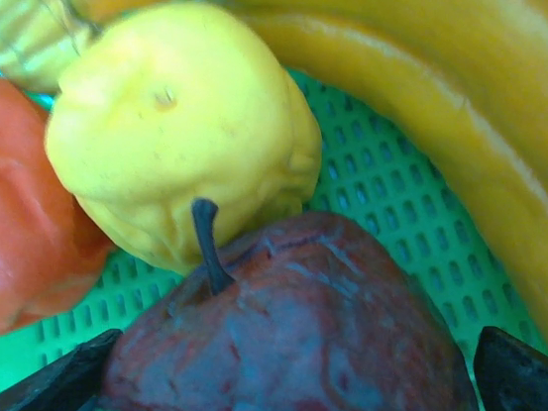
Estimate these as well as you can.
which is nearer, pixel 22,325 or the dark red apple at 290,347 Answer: dark red apple at 290,347
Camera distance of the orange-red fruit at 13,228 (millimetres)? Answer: 94
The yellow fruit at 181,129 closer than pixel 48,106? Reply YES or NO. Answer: YES
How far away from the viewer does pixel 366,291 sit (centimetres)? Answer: 7.4
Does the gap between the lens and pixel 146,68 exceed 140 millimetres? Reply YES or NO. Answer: NO
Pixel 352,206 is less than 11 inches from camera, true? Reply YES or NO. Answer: YES
